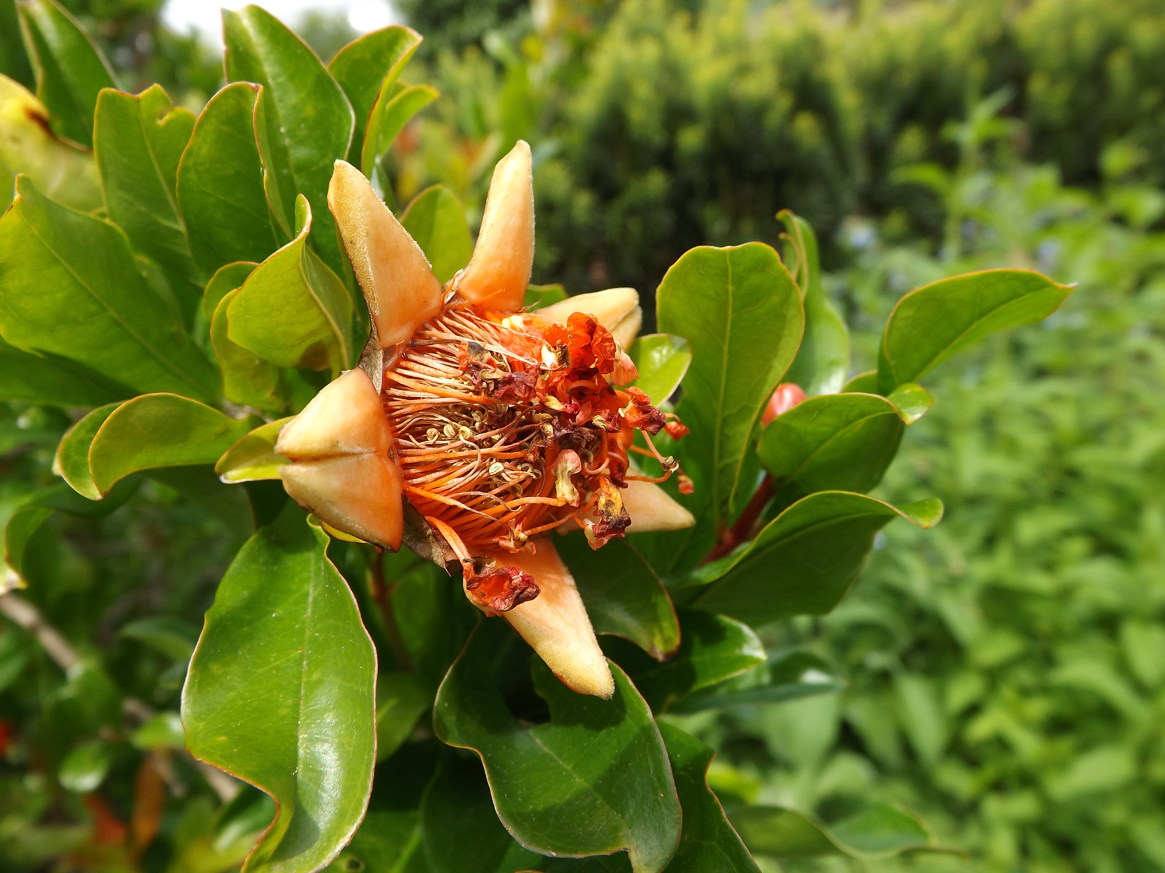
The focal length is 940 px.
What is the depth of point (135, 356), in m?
0.089
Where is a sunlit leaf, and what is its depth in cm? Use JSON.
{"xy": [803, 556], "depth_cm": 9.2}
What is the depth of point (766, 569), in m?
0.094
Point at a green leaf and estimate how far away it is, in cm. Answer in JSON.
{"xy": [728, 356], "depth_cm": 8.9}
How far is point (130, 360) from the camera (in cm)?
8.9
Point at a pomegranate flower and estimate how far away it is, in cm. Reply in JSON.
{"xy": [481, 421], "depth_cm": 7.9}
